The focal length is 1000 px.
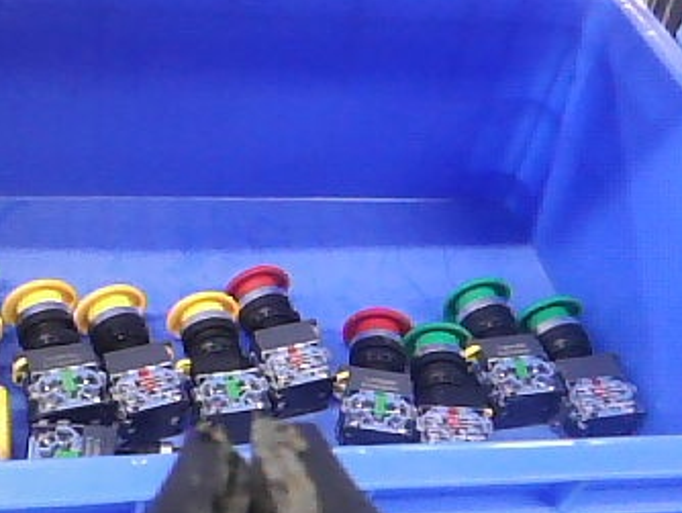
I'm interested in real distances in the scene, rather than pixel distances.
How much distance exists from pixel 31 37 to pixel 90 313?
0.146 m

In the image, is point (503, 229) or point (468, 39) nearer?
point (468, 39)

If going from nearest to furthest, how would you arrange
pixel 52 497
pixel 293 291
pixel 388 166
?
pixel 52 497
pixel 293 291
pixel 388 166

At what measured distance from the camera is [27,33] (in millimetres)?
505

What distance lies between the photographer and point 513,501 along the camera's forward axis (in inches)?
12.82

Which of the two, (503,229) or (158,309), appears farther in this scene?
(503,229)

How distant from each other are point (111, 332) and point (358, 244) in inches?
7.06

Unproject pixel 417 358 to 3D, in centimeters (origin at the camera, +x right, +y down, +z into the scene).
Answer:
(3.9, 5.2, 51.9)

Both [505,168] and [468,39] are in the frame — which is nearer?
[468,39]

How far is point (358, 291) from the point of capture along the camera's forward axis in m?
0.579

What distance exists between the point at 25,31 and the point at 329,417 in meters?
0.250

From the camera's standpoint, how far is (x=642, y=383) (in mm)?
524

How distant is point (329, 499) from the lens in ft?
0.305

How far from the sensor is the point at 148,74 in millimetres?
538

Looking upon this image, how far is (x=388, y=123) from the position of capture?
60.0cm

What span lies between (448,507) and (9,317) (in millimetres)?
263

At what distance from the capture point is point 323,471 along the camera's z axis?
0.327ft

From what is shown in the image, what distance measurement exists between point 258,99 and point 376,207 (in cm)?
11.3

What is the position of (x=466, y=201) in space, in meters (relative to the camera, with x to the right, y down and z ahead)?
(0.080, -0.035, 0.654)

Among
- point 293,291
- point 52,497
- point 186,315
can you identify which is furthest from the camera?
point 293,291

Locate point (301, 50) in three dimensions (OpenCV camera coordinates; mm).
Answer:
(-22, -112, 550)

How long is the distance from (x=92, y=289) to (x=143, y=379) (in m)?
0.093

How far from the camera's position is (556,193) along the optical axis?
0.609 m
